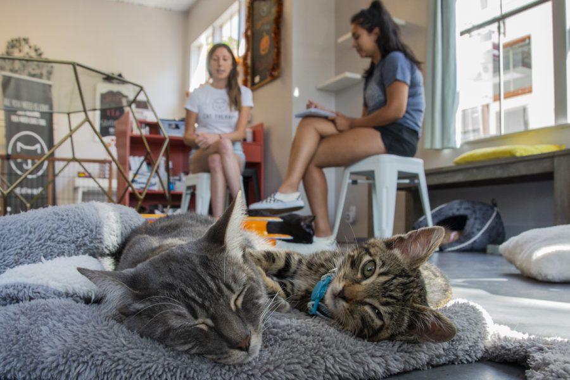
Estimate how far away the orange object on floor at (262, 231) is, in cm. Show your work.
Endpoints: (250, 216), (288, 239)
Physical size ≈ 23.0 cm
Size in the image = √((288 − 250)² + (239 − 216)²) = 44 px
Focal length ≈ 460 px
Distance = focal length × physical size / size in the image = 460 × 23.0 / 44 = 240.5 cm
